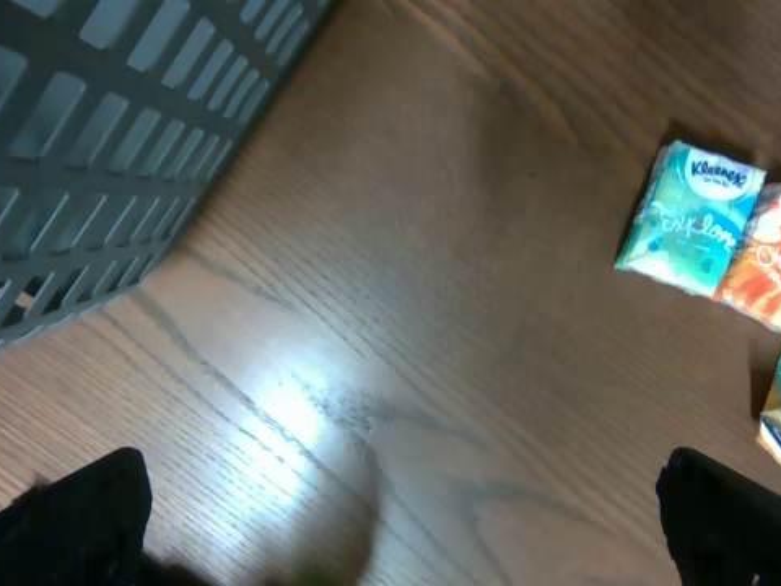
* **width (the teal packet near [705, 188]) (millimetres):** 54
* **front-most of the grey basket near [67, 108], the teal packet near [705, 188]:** grey basket
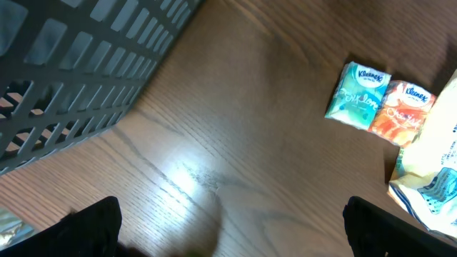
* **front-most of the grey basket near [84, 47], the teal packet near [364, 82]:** grey basket
